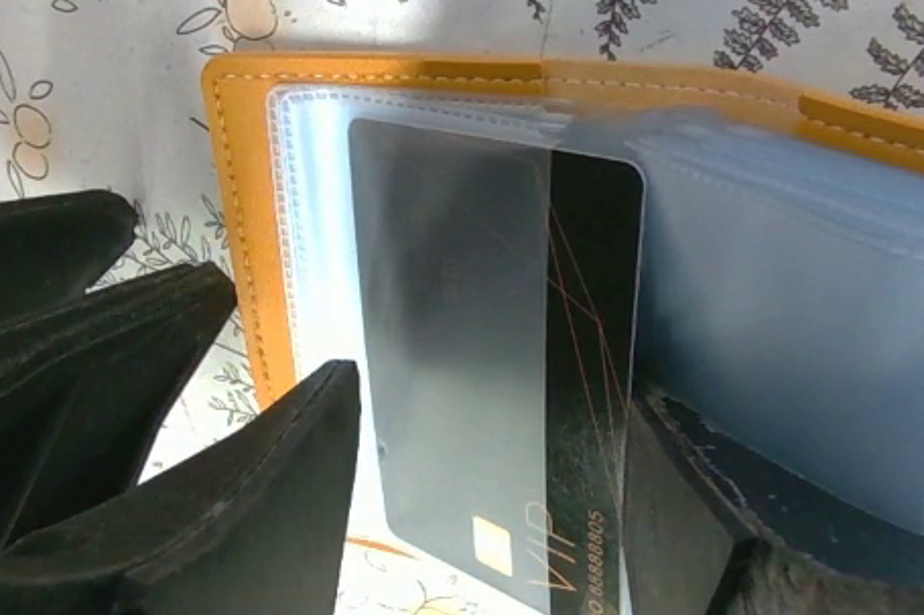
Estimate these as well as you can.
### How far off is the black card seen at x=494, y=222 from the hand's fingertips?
About 32 millimeters straight-line.

